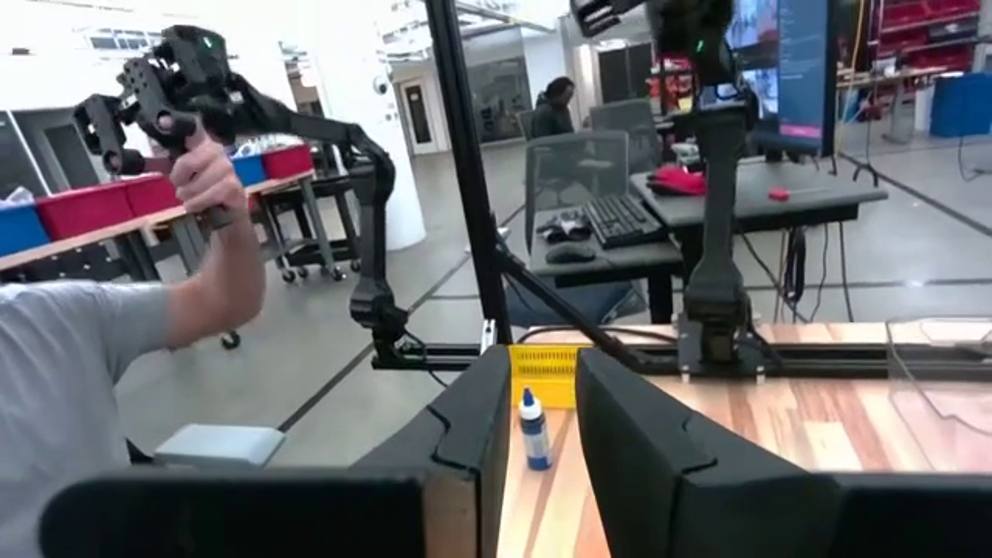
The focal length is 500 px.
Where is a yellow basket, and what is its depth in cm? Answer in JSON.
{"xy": [543, 363], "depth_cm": 82.6}
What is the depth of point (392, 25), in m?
4.84
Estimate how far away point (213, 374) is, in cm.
304.1
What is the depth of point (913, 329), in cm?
80.5
